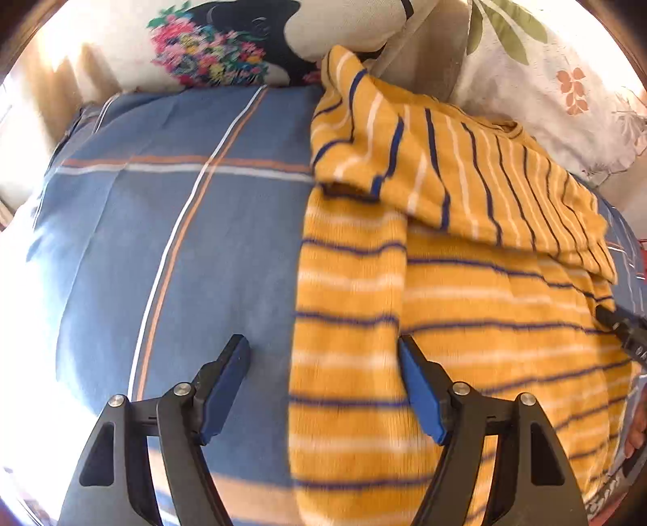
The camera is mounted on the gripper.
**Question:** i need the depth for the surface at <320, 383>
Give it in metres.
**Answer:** 0.11 metres

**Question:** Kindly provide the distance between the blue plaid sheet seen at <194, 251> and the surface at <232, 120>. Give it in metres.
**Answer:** 0.14 metres

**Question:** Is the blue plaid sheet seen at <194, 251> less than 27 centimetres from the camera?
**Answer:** Yes

